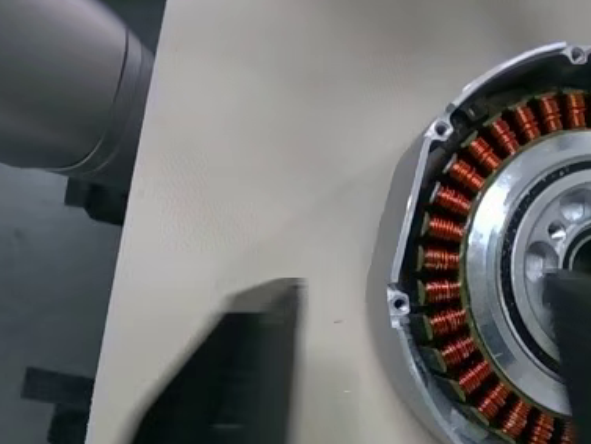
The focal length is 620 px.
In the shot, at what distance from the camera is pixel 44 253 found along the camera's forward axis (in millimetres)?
859

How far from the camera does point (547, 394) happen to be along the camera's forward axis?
12.1cm

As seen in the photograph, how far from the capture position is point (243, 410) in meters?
0.072

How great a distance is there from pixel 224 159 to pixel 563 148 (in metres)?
0.076

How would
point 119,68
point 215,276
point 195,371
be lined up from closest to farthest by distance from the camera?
point 195,371 → point 215,276 → point 119,68

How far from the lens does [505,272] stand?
0.410ft

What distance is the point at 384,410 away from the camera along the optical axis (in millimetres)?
136

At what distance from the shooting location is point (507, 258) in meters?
0.125

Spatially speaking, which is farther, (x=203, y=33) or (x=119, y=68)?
(x=119, y=68)

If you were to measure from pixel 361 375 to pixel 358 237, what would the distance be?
31mm

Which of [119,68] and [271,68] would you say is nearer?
[271,68]

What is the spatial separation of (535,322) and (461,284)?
0.017m

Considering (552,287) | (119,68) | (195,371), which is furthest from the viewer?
(119,68)

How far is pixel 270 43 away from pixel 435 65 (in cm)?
4.1

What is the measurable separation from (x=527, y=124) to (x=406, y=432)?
73 millimetres

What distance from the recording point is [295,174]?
14.5 cm

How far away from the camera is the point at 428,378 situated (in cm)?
12.7

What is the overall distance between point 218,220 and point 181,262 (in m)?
0.013

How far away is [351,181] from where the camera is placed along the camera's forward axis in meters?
0.145

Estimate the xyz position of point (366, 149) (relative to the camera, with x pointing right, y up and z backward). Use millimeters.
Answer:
(17, 17, -147)

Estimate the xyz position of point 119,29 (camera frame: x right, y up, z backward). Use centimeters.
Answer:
(-8.9, 9.9, -32.5)

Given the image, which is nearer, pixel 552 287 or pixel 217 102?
pixel 552 287

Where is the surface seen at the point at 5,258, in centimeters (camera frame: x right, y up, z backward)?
(-38.4, -4.7, -85.3)
